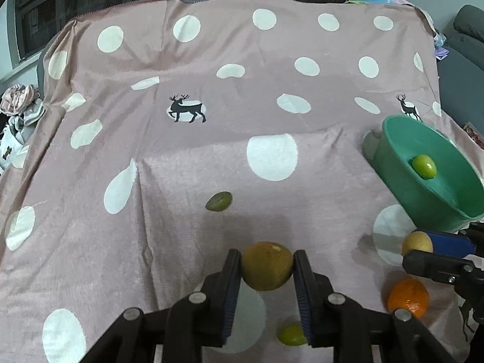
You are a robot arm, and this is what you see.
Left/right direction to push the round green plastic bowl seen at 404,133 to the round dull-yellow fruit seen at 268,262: left.
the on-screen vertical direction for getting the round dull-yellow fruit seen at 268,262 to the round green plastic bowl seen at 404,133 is up
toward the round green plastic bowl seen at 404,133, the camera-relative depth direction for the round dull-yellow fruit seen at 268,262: farther
